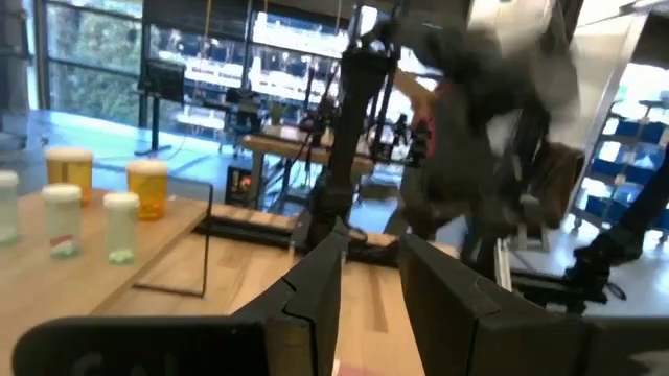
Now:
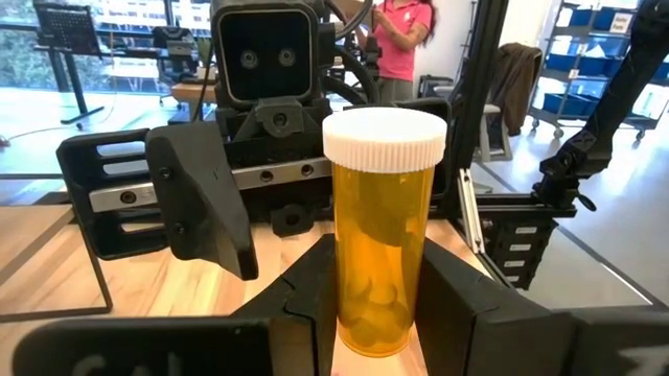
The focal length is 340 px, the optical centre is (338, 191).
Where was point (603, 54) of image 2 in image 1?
[651, 166]
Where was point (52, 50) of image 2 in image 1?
[146, 94]
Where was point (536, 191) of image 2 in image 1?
[568, 274]
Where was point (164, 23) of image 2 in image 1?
[238, 84]
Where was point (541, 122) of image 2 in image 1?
[584, 223]
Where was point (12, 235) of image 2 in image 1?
[175, 218]
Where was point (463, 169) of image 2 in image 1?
[500, 239]
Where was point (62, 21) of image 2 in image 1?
[160, 73]
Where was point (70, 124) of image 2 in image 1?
[141, 156]
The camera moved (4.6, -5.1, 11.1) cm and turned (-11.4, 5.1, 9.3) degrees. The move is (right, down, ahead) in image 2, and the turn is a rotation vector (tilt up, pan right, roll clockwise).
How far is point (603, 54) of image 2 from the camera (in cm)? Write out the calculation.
Same point in image 1: (651, 166)
Lens distortion: small
Corrected for the turn = (651, 166) rotated by (11.4, -5.1, -9.3) degrees = (599, 53)
Shift in x = 599 - 603 = -4 px, too small to triangulate
Depth ~ 416.5 cm
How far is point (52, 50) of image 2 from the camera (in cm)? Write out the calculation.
Same point in image 1: (146, 94)
Lens distortion: small
Corrected for the turn = (146, 94) rotated by (11.4, -5.1, -9.3) degrees = (66, 48)
Shift in x = 66 - 52 = 14 px
Pixels from centre = 66 - 338 = -272 px
Depth = (focal length * move right - pixels from centre * move ahead) / shift = (340 * 4.6 - (-272) * 11.1) / 14 = (1564 - (-3019.2)) / 14 = 4583.2 / 14 = 327.4 cm
